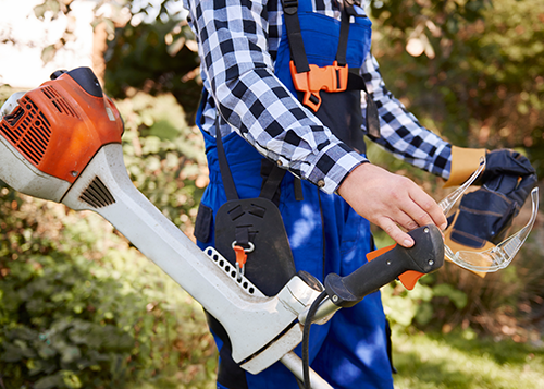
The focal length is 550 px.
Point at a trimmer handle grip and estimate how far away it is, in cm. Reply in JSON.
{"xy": [388, 267], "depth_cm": 68.6}
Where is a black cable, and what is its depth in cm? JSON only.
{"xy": [308, 339], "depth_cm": 75.4}
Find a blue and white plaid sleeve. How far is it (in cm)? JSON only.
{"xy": [405, 128], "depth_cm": 105.4}
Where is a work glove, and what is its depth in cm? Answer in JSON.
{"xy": [492, 203], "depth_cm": 90.7}
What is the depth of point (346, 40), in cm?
87.5
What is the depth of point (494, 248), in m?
0.855
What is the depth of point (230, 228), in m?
0.845
